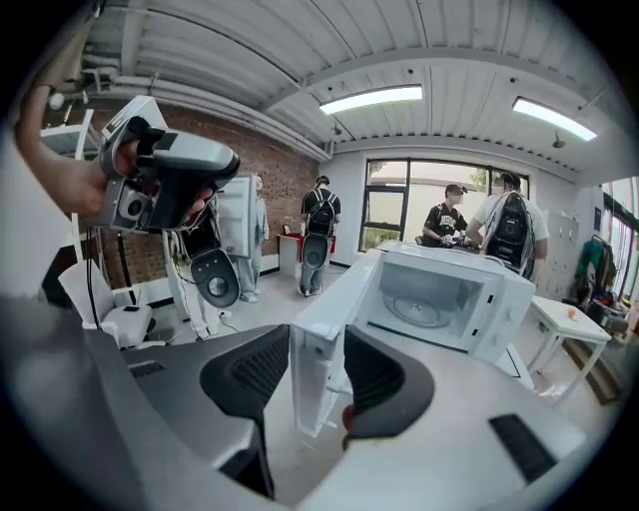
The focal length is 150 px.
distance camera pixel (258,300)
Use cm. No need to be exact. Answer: ~197 cm
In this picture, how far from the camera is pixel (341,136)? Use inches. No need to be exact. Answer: ~107 in
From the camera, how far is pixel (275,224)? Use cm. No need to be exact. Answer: ~283 cm
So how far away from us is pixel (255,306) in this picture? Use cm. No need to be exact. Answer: ~183 cm
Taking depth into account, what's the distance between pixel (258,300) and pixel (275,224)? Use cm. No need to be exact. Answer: ~151 cm
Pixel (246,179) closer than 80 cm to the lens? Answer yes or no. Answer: no
